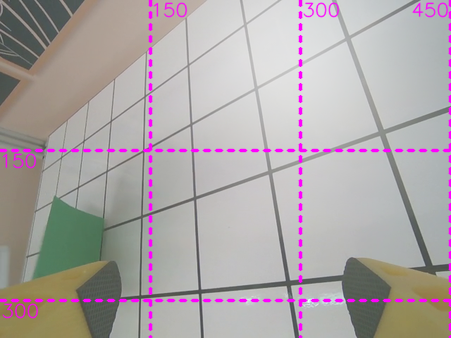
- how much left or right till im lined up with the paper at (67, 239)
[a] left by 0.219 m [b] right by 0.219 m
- [a]
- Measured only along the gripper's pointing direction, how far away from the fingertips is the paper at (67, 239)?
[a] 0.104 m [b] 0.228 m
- [b]
